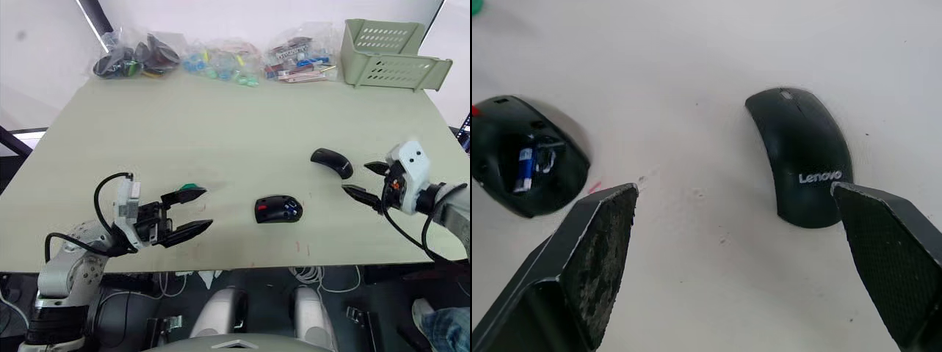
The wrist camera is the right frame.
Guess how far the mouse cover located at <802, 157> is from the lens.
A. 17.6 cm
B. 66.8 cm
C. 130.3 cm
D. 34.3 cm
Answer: A
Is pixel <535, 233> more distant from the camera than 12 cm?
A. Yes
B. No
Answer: A
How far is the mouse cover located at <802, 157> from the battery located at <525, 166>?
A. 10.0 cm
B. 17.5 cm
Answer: B
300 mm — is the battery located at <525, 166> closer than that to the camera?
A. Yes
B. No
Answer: A
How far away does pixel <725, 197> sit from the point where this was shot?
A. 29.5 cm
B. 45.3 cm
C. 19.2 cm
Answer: C
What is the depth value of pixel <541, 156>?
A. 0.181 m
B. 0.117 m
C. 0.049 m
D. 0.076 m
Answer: A
